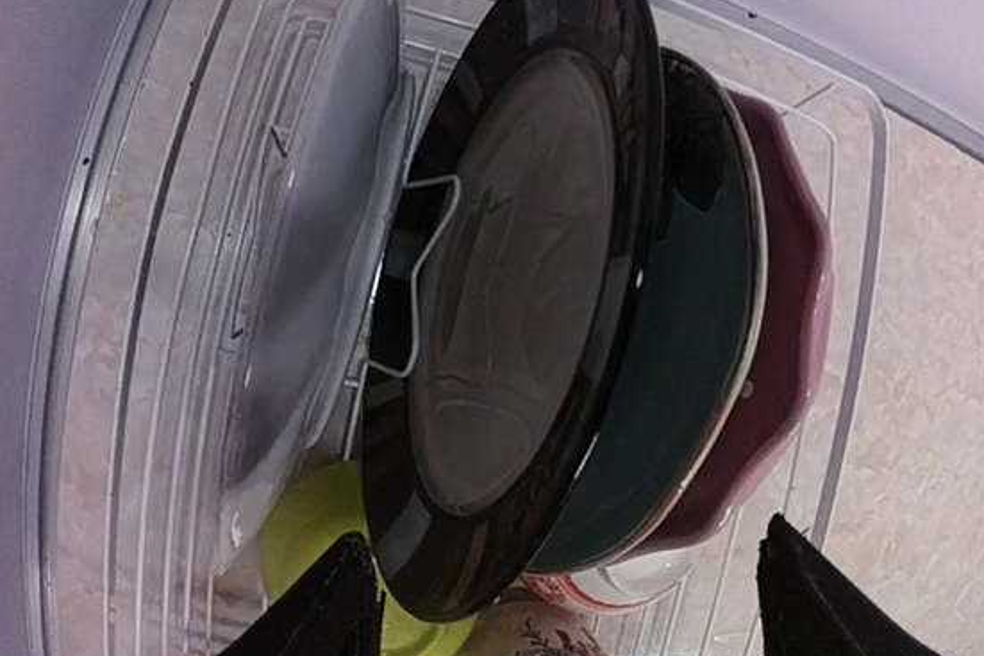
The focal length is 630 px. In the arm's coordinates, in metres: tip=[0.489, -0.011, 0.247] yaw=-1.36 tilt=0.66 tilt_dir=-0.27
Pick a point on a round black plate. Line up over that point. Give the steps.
Round black plate: pixel (547, 122)
Where the gripper would land: (518, 516)
Gap right in the picture ≈ 0.024 m
Gap up in the picture ≈ 0.098 m
Picture right, in the arm's axes = (cos(yaw), sin(yaw)) = (cos(-1.36), sin(-1.36)) = (0.209, -0.978)
Picture up, in the arm's axes = (-sin(yaw), cos(yaw)) = (0.978, 0.209)
Move = gap right · picture right + gap up · picture up = 0.024 · (0.209, -0.978) + 0.098 · (0.978, 0.209) = (0.101, -0.003) m
New position = tip + move = (0.489, -0.011) + (0.101, -0.003) = (0.590, -0.014) m
Distance to move = √(0.101² + (-0.003)²) = 0.101 m
Lined up to begin with (within 0.02 m)? 0.101 ≥ 0.02, so no
